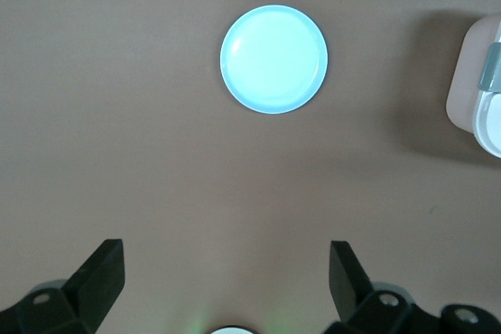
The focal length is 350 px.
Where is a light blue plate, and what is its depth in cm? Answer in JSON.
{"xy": [274, 52], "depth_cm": 61.3}
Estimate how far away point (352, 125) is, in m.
0.64
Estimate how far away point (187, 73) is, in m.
0.63
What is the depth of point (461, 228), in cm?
66.5
